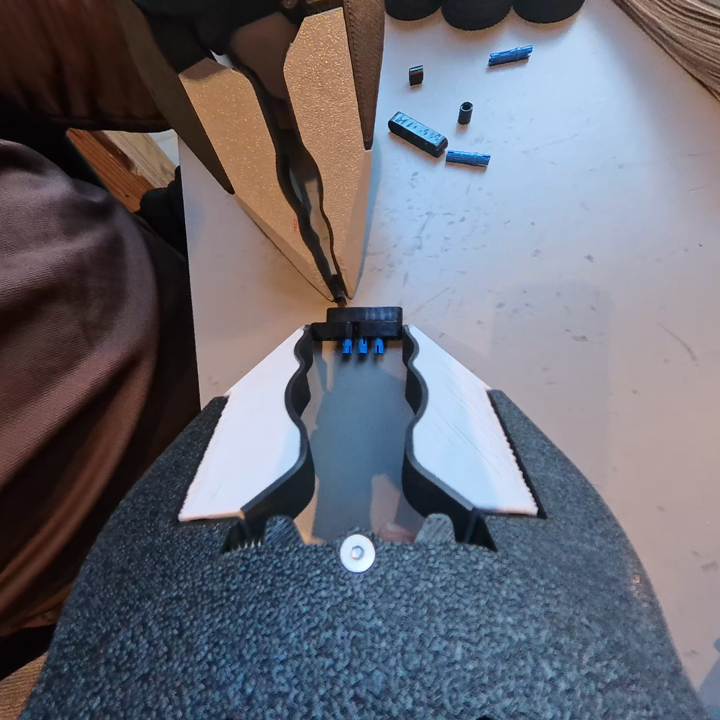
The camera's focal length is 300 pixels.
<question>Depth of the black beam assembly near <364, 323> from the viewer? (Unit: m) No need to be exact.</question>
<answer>Around 0.15 metres.</answer>
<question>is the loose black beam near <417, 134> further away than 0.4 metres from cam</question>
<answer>no</answer>
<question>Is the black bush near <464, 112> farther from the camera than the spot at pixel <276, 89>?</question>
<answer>yes</answer>
